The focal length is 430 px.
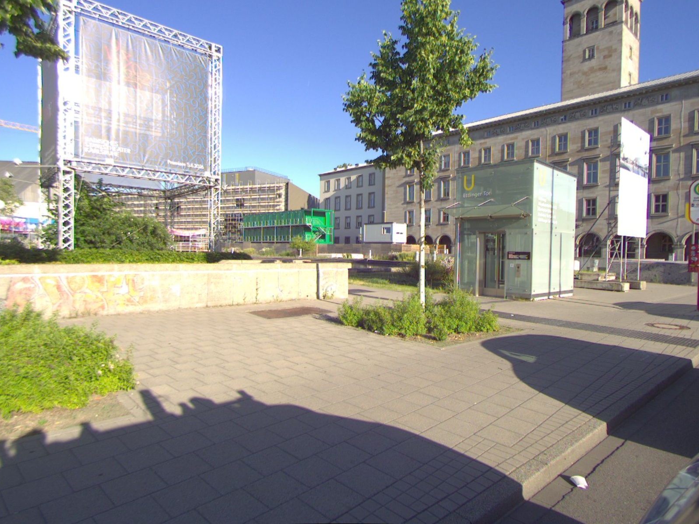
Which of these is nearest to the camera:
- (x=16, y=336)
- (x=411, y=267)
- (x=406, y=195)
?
(x=16, y=336)

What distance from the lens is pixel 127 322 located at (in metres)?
7.17

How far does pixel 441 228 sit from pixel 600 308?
59103 mm

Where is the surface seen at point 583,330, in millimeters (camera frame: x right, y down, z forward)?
(4317, 1216, 8071)

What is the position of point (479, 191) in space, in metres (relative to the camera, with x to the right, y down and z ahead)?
(4.38, -2.30, 14.59)

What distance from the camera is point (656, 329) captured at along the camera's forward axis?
8.41m

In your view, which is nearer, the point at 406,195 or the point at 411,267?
the point at 411,267

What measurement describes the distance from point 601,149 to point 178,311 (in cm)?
5725

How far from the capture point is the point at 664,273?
24.8 meters

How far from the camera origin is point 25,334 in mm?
4185

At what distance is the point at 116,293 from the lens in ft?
26.9

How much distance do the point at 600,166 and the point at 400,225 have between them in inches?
1019

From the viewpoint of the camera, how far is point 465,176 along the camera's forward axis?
49.3 ft

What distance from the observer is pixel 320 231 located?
7870 centimetres

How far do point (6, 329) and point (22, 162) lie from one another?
449 inches

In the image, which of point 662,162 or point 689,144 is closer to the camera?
point 689,144

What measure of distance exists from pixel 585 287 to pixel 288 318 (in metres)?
14.2

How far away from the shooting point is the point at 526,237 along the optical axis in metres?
13.5

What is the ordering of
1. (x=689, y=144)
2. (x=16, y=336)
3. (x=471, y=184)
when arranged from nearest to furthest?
(x=16, y=336), (x=471, y=184), (x=689, y=144)

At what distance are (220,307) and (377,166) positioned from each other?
4347mm

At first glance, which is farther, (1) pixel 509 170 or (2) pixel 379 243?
(2) pixel 379 243

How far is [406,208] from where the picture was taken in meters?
75.0

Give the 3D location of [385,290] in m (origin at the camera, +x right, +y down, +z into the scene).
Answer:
(1.20, 0.91, 14.46)
